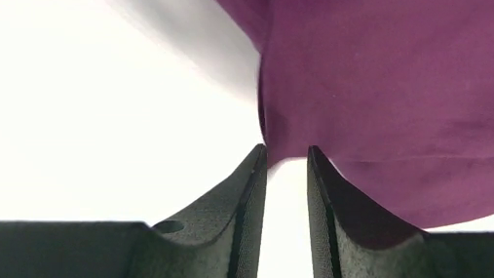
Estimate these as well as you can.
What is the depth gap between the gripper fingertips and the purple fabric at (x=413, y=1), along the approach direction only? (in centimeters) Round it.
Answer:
4 cm along the approach axis.
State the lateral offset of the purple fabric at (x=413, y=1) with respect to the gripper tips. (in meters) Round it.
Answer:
About 0.05 m to the right, I think.
